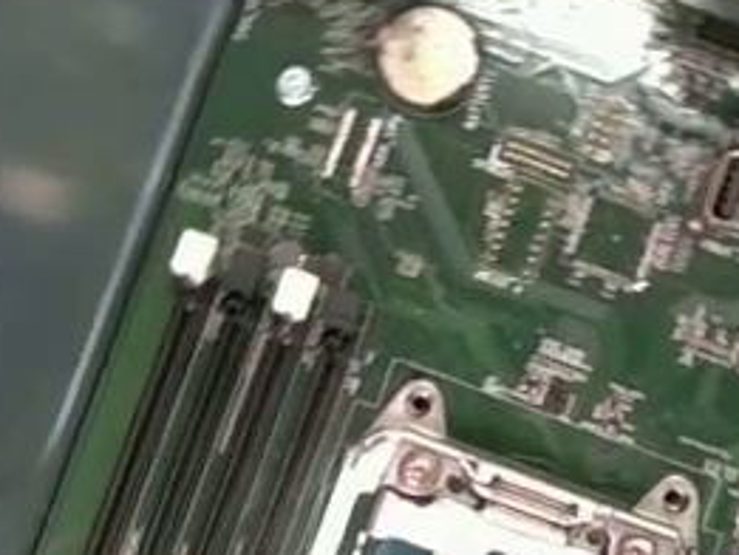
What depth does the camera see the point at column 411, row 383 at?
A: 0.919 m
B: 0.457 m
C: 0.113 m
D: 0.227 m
D: 0.227 m
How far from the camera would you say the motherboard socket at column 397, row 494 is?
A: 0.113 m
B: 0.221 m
B: 0.221 m
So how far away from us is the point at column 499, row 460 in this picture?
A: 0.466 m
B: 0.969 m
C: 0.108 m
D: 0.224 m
D: 0.224 m
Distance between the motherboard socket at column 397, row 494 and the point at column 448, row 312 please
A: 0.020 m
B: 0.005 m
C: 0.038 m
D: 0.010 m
C: 0.038 m
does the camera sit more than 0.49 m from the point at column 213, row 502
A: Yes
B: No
B: No
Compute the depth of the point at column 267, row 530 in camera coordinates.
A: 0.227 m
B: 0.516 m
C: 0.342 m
A: 0.227 m
